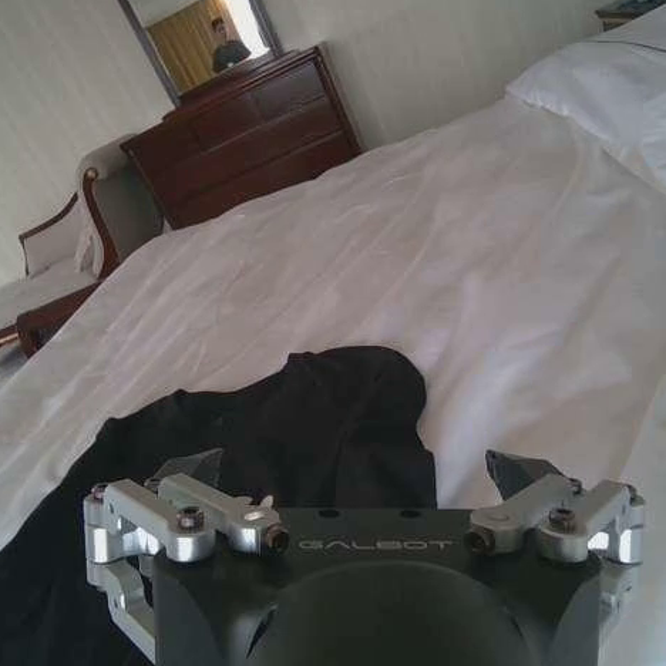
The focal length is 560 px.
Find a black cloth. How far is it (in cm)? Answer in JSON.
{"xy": [232, 51], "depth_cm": 306.0}
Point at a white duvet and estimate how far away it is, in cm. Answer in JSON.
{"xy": [589, 318], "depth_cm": 51.0}
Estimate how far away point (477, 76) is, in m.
3.068
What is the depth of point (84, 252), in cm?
304.8
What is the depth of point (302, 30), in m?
3.009
